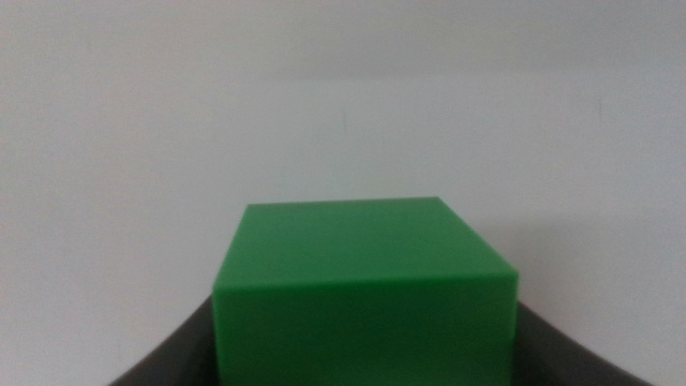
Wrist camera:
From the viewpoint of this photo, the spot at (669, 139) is 8.2 in away.
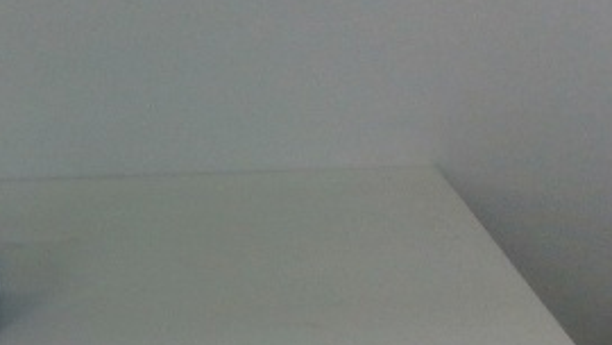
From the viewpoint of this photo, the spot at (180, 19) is 24.3 in away.
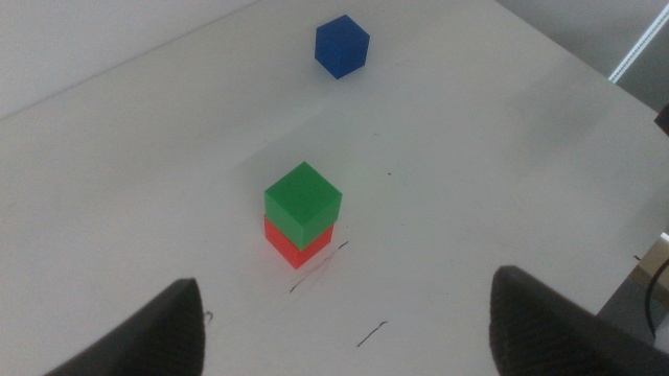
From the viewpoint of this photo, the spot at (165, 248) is 19.4 in away.
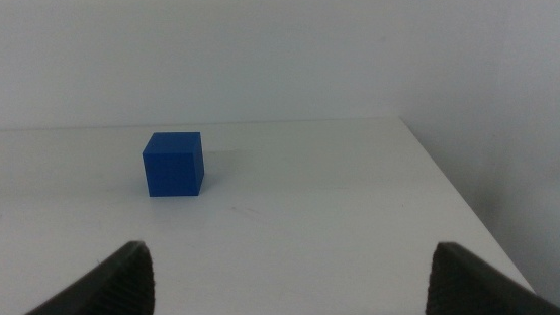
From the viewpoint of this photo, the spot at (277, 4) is 23.0 in away.
